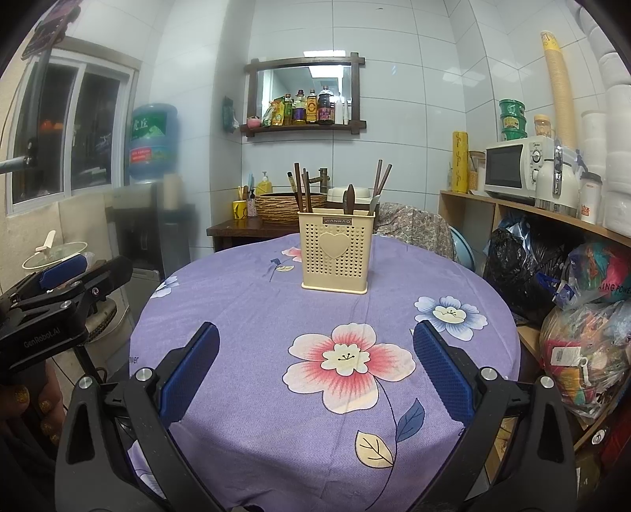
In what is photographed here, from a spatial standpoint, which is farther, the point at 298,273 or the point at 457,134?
the point at 457,134

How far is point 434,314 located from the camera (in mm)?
383

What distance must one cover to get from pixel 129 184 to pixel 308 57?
51.58 inches

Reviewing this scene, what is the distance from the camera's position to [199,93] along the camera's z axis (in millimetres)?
969

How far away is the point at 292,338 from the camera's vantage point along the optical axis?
1.096 feet

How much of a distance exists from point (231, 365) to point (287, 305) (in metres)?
0.171

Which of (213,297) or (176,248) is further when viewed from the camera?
(176,248)

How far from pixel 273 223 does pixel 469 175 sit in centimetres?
111.2

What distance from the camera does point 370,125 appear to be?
1.312 m

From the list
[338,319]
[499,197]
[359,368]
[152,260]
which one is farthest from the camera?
[152,260]

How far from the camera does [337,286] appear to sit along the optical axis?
47.7 centimetres

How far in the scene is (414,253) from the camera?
0.702m

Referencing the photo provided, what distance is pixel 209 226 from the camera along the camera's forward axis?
3.877 ft

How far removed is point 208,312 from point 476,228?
1427 mm

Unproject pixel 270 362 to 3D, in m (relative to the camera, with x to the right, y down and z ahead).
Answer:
(-0.058, 0.138, 0.285)

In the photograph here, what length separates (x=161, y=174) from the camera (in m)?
0.975

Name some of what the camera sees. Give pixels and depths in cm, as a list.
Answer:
- round table (245, 315): 38.7 cm
- cream perforated utensil holder (335, 254): 45.5 cm

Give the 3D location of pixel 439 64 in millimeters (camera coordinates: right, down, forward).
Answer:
(833, -1284, 1100)
